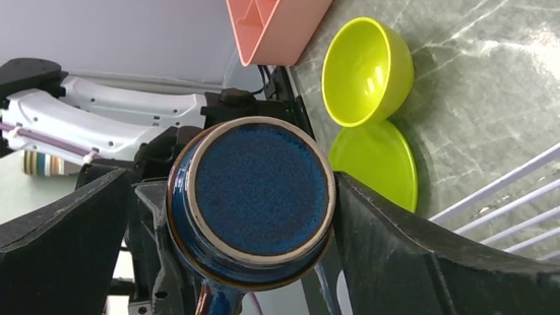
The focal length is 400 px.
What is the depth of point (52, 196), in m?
2.713
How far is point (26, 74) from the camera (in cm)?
47.2
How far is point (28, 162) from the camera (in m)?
2.612
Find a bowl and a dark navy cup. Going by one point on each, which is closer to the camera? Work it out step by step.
Bowl: pixel (369, 63), depth: about 43.8 cm
Dark navy cup: pixel (251, 193), depth: about 12.8 cm
Compare the depths: 12.8 < 43.8
Answer: dark navy cup
